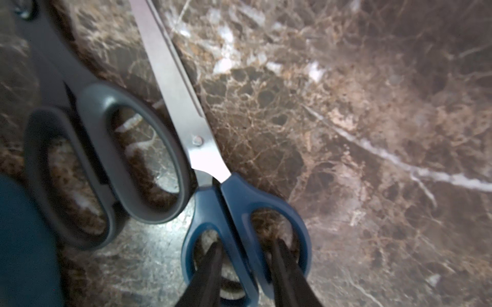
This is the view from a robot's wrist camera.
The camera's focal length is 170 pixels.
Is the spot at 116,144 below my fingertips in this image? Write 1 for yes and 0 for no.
0
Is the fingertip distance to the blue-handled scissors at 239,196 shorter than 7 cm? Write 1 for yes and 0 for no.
1
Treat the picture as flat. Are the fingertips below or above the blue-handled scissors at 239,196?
below
